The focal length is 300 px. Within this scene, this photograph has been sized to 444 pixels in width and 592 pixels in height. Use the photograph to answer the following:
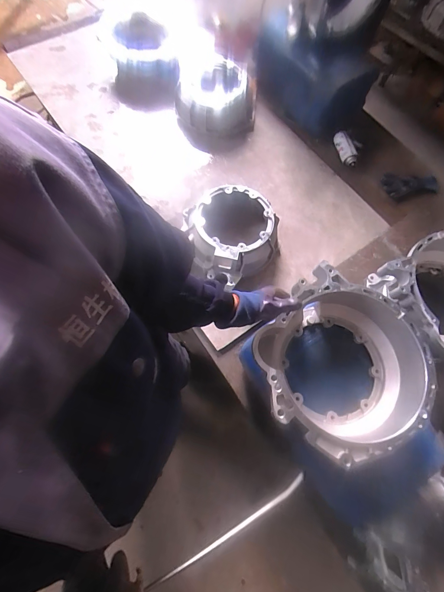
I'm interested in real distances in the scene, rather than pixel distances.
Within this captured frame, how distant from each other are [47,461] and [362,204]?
1.245m

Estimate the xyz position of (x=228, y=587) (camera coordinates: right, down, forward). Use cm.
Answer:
(2.5, 110.8, 114.4)

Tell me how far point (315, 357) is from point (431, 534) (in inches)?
21.26

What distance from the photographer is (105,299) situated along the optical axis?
20.4 cm

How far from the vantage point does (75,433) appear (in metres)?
0.202

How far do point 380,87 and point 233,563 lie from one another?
8.189ft

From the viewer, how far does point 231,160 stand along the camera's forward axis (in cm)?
125.7

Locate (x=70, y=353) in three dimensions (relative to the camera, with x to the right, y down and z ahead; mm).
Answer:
(-97, 37, 193)

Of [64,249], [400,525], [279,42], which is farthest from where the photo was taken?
[279,42]

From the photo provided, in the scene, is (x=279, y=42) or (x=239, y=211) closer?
(x=239, y=211)

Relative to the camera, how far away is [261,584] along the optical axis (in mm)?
1234

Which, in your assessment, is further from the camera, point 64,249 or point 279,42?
point 279,42

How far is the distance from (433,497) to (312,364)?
16.81 inches

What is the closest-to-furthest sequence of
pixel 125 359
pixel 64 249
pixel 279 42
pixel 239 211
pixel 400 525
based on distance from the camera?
1. pixel 64 249
2. pixel 125 359
3. pixel 400 525
4. pixel 239 211
5. pixel 279 42

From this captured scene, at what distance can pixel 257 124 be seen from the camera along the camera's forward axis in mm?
1369

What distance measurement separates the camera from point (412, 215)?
3.595 ft

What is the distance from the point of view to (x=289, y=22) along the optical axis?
1174mm

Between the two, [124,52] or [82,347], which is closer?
[82,347]

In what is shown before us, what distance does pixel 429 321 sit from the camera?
0.725m

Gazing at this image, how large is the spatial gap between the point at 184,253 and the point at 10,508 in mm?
337

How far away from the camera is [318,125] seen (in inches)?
54.27

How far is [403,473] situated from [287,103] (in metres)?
1.514

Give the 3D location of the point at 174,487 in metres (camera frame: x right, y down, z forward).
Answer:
(-0.187, 0.761, 1.198)
